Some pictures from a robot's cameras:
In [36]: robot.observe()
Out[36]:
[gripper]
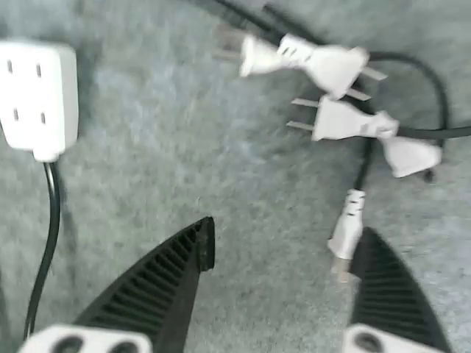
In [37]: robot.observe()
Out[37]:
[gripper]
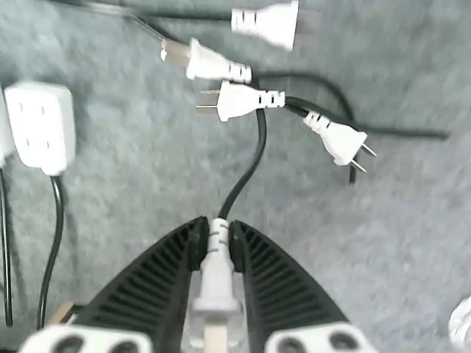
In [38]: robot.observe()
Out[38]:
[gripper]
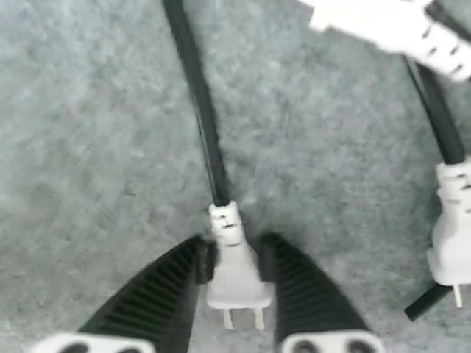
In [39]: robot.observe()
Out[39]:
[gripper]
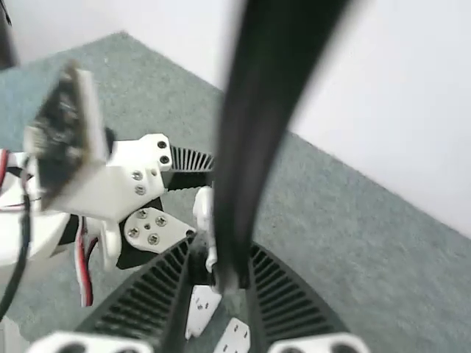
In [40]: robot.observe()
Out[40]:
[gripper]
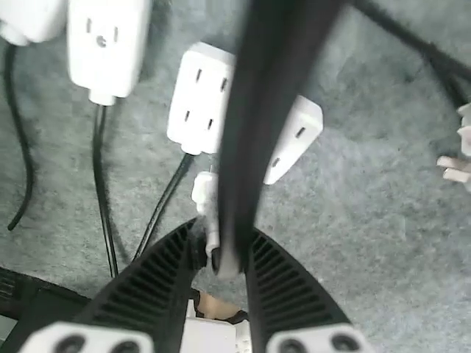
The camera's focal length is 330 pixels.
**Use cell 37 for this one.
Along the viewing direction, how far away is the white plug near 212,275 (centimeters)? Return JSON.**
{"result_cm": 11.1}

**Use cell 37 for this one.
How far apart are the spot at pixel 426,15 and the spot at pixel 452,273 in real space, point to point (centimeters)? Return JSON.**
{"result_cm": 19.6}

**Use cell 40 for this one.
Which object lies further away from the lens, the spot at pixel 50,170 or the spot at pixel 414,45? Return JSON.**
{"result": "spot at pixel 50,170"}

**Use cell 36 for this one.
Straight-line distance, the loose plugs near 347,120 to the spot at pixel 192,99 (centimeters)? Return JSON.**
{"result_cm": 8.0}

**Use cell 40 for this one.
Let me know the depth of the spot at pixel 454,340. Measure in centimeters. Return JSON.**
{"result_cm": 26.9}

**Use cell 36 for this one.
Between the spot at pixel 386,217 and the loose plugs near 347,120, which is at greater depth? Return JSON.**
{"result": "spot at pixel 386,217"}

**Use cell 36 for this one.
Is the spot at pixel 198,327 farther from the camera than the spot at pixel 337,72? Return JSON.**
{"result": true}

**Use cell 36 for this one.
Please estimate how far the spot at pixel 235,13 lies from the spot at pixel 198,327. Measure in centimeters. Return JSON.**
{"result_cm": 18.4}

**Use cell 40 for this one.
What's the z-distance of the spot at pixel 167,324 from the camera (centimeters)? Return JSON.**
{"result_cm": 8.4}

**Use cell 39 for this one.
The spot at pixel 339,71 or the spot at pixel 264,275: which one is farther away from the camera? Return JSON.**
{"result": "spot at pixel 339,71"}

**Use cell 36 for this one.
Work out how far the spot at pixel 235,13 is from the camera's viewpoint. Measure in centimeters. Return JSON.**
{"result_cm": 16.8}

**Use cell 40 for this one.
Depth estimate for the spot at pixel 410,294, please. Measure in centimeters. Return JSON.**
{"result_cm": 24.5}

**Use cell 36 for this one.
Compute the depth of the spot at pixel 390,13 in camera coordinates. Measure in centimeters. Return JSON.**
{"result_cm": 17.2}

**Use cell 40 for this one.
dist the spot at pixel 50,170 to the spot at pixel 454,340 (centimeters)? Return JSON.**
{"result_cm": 32.8}

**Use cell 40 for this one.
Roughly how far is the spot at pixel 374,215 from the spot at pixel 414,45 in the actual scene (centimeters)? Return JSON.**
{"result_cm": 10.2}

